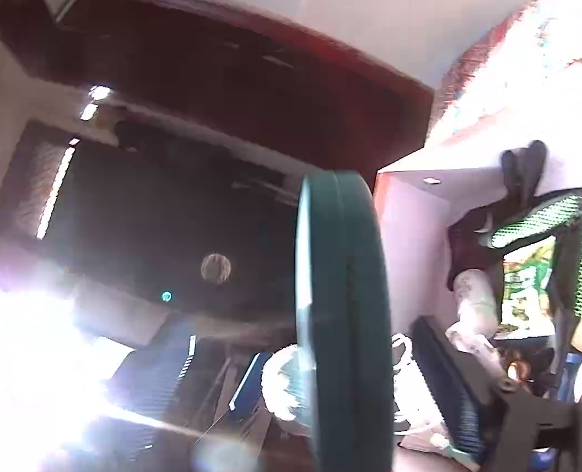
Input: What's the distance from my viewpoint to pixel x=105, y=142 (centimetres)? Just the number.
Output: 200.8
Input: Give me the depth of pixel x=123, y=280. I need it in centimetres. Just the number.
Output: 205.3
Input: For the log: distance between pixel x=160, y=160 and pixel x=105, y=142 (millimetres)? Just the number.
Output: 554
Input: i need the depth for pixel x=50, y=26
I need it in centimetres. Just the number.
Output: 114.0
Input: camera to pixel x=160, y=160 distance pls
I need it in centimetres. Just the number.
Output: 186.8
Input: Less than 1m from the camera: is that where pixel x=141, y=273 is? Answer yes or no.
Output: No
